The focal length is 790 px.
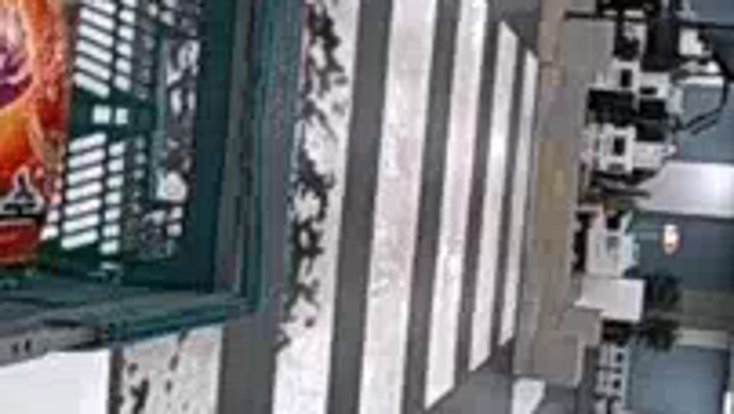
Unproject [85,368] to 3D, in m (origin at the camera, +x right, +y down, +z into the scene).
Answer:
(-0.190, 0.111, 0.565)

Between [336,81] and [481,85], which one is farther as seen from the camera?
[481,85]

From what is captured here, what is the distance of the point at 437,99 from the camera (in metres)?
3.782

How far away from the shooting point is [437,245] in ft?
13.148

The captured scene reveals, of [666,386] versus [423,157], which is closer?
[423,157]

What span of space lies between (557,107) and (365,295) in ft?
14.202

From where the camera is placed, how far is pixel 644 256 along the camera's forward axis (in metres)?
12.958

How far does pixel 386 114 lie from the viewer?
317.7 cm

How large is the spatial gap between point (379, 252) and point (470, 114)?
145.0 cm

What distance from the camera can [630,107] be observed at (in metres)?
8.633

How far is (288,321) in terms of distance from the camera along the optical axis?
2.526 m

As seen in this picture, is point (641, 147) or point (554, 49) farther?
point (641, 147)

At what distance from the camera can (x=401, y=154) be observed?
3.371m

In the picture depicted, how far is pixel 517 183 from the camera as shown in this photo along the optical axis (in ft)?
19.278

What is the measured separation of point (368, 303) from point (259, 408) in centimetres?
86.7

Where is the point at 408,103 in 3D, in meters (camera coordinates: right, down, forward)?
(0.186, -0.441, 3.378)

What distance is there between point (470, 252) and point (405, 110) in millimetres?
1560

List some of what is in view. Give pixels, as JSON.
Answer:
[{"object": "crate", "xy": [248, 132]}]
